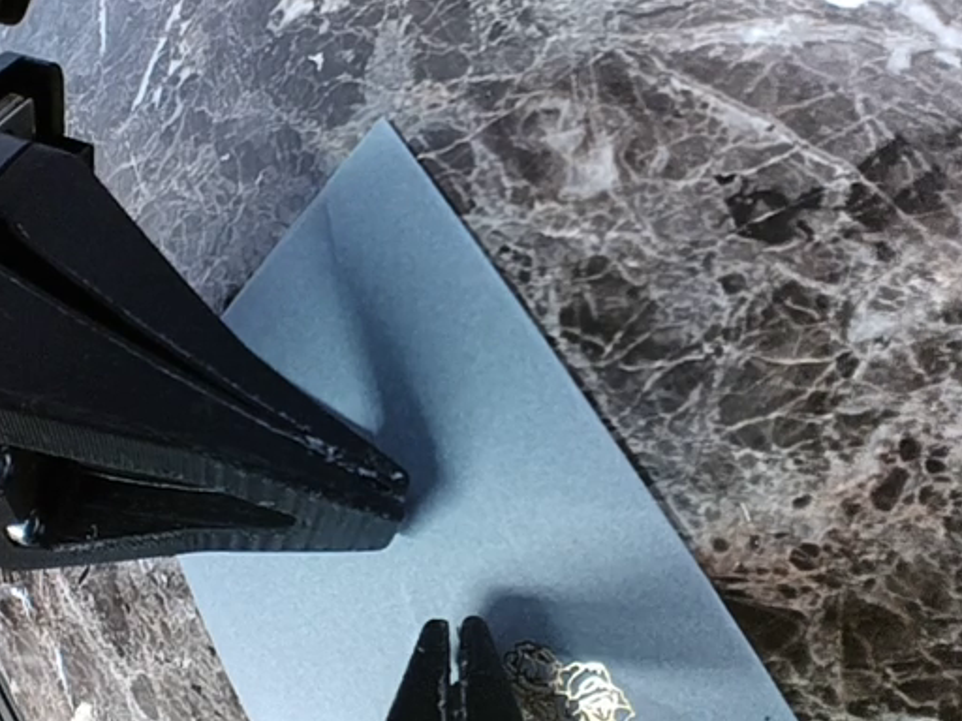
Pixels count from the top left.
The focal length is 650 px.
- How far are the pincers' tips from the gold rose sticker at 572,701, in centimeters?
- 2 cm from the fingertips.
